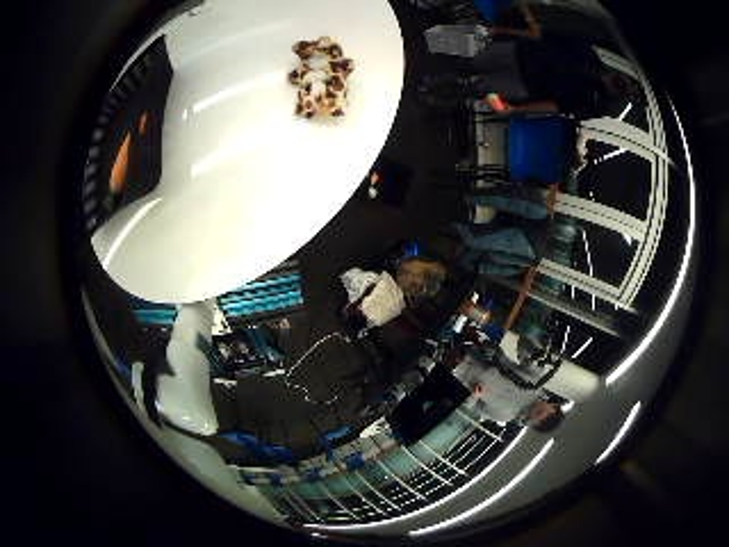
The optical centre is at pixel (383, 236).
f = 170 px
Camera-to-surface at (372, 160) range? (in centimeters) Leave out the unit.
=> 38.2
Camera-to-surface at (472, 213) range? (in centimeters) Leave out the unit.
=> 220.0
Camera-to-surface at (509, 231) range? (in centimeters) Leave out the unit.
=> 100.6
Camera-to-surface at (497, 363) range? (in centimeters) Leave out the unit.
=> 71.7
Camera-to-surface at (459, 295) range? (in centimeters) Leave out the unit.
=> 86.2
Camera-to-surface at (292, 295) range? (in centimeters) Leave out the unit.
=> 41.5
